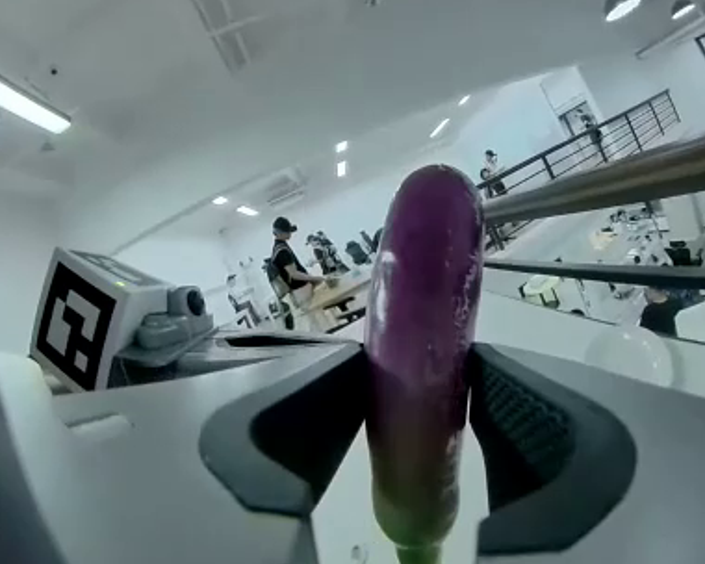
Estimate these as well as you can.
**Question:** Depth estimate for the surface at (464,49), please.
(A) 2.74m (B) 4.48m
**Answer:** (A) 2.74m

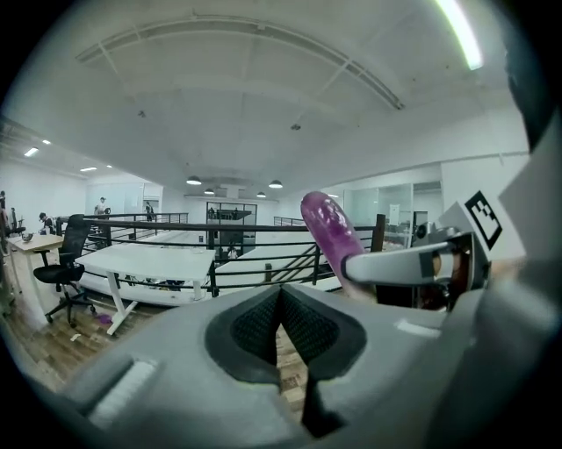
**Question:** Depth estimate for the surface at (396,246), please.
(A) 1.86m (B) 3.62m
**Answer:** (B) 3.62m

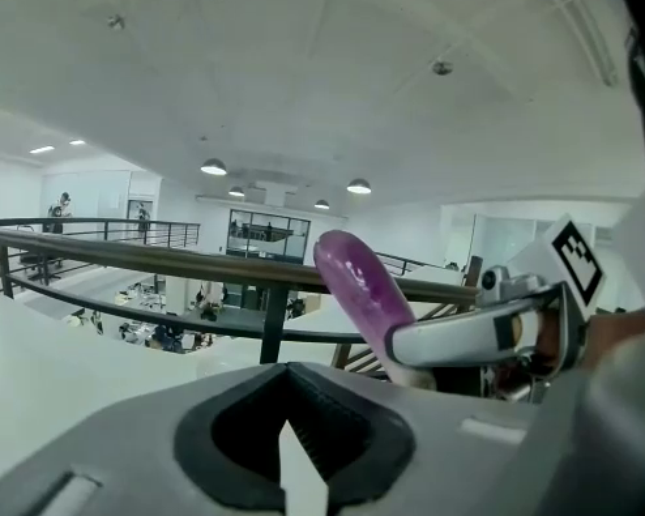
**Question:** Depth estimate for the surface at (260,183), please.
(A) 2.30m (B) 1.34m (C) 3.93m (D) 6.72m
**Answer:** (D) 6.72m

